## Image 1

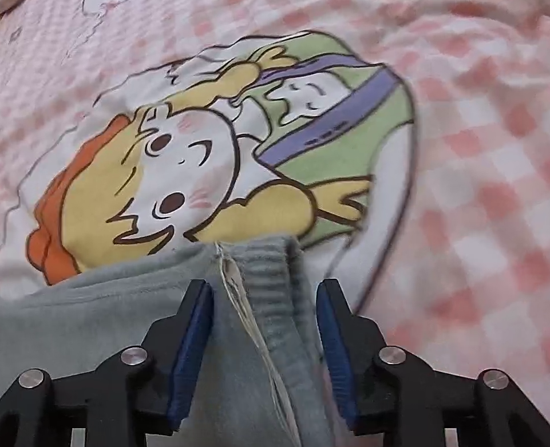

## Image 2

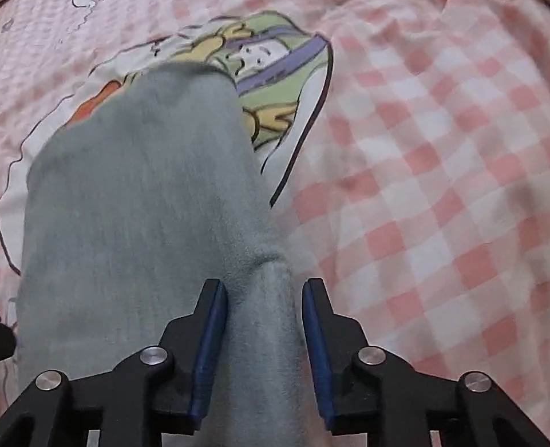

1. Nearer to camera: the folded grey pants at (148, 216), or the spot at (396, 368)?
The spot at (396, 368).
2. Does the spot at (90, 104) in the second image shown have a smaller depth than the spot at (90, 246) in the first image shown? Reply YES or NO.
NO.
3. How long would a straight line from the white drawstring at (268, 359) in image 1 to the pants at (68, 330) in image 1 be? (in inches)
4.3 inches.
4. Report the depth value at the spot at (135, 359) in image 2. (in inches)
3.0 inches.
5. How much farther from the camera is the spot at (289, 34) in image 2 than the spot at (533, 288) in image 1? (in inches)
5.7 inches.
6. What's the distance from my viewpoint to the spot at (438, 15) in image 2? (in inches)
8.3 inches.
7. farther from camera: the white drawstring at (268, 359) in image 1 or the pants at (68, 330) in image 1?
The pants.
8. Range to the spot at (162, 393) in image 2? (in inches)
2.8 inches.
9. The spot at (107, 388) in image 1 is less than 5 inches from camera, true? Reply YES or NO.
YES.
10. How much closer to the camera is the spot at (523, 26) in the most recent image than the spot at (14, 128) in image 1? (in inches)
7.0 inches.
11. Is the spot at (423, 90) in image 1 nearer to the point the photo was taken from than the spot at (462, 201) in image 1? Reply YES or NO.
NO.
